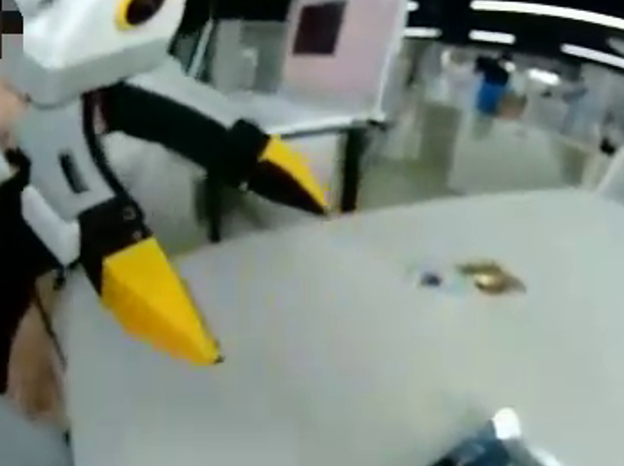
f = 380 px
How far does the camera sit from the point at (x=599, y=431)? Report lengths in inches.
7.5
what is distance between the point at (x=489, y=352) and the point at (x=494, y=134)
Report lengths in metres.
2.652
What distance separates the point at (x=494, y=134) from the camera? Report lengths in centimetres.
251.2
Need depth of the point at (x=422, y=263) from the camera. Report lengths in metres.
0.423
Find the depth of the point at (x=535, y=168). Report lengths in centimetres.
229.8
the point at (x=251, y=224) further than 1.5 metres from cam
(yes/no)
yes
